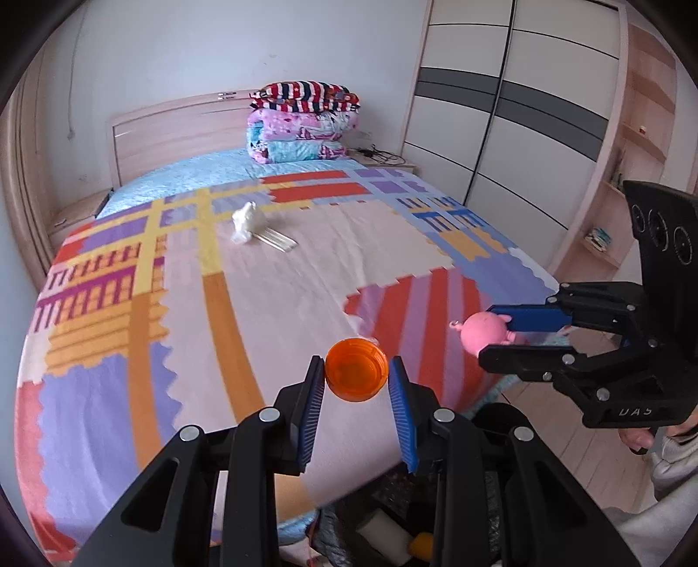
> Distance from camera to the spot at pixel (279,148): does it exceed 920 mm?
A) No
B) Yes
B
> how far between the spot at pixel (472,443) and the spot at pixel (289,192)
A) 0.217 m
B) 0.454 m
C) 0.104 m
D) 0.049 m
B
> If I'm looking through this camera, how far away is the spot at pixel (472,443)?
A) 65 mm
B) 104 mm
A
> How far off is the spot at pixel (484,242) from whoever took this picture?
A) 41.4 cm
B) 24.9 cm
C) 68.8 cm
A
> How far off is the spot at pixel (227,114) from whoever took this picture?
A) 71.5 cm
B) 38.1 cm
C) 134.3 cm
C
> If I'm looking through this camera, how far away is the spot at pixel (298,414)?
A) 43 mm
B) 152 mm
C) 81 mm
C
